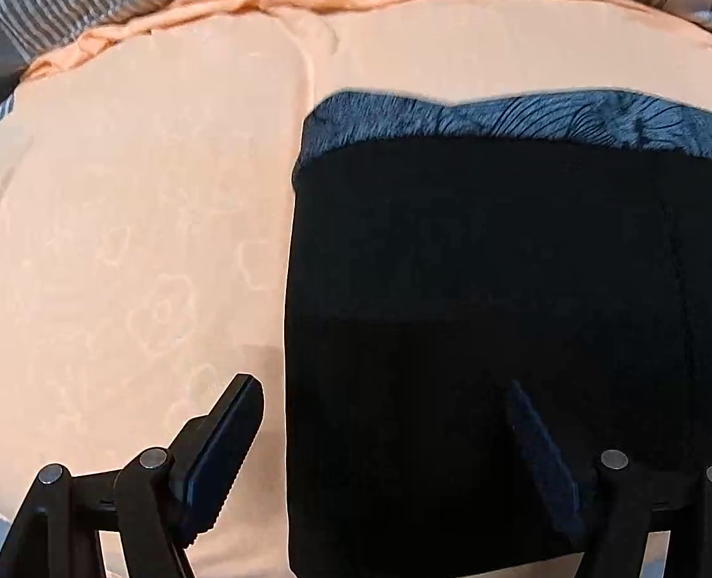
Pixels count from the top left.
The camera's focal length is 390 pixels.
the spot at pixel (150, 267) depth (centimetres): 22.6
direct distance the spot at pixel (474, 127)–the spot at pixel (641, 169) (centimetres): 7.3
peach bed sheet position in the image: (126, 224)
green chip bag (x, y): Not visible.
